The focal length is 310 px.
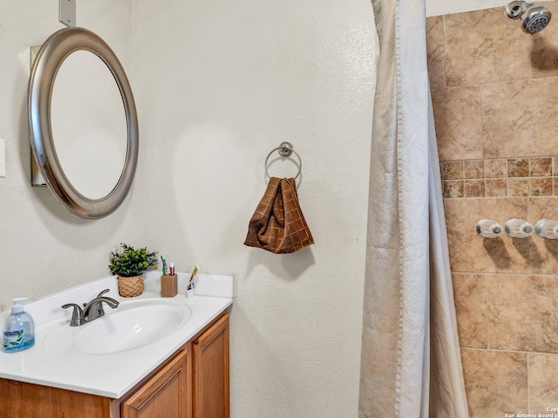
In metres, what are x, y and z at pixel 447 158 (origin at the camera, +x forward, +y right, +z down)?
(1.29, 0.69, -0.21)

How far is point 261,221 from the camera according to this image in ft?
4.38

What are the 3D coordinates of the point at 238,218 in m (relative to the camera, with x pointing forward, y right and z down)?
(1.48, -0.19, 0.05)

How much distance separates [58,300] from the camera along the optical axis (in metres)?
1.15

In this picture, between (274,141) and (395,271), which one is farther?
(274,141)

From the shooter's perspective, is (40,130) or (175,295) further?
(175,295)

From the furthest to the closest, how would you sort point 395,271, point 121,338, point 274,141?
point 274,141
point 121,338
point 395,271

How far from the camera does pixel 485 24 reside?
1241mm

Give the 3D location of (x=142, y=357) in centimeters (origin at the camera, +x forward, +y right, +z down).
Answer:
(89, -40, 43)

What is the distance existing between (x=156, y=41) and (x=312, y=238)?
49.6 inches

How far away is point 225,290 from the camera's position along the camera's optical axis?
1.47 meters

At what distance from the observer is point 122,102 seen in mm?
1444

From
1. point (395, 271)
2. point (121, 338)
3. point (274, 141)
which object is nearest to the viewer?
point (395, 271)

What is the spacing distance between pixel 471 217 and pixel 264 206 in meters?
0.85

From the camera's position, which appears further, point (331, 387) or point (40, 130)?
point (331, 387)

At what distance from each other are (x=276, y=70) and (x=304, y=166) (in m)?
0.47

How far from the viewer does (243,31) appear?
4.83 ft

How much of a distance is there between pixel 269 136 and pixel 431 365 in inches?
45.4

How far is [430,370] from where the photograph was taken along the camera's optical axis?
46.9 inches

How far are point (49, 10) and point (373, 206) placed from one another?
1407 millimetres

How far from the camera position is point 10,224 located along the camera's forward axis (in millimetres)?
1026

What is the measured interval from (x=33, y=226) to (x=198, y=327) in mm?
696

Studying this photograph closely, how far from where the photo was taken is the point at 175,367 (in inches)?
39.6
